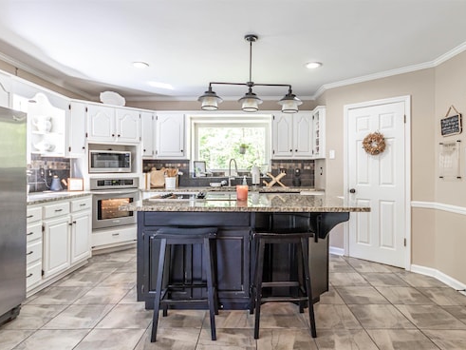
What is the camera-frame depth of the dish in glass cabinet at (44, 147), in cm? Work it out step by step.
Opposite edges: (33, 146), (55, 146)
Physical span parallel to the image plane ≈ 29.0 cm
Apparent span = 55 - 33 = 22 px
Focal length ≈ 340 px
Distance = focal length · physical span / apparent span = 340 · 29.0 / 22 = 448.2 cm
